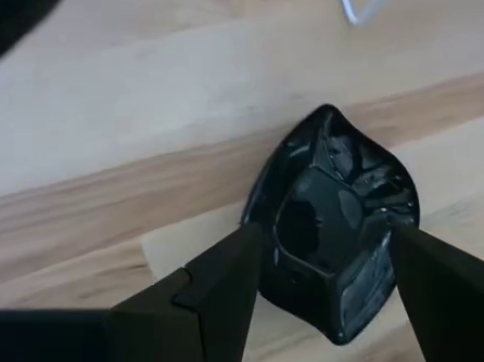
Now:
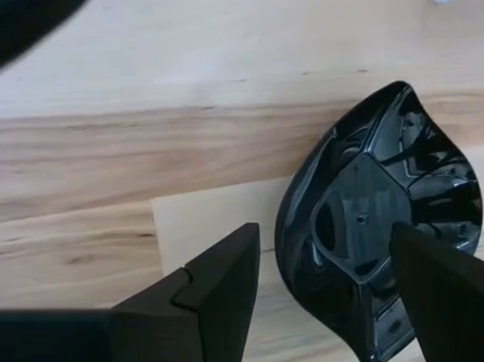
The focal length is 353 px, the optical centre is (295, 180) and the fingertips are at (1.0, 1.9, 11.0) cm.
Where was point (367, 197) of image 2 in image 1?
[320, 202]
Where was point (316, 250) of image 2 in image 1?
[281, 254]
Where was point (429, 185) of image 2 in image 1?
[370, 185]
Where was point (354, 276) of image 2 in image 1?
[320, 271]
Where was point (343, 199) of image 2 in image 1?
[299, 208]
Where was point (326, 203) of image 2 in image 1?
[283, 213]
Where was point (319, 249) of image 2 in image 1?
[284, 253]
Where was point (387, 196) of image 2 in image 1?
[338, 199]
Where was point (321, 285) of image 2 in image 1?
[288, 283]
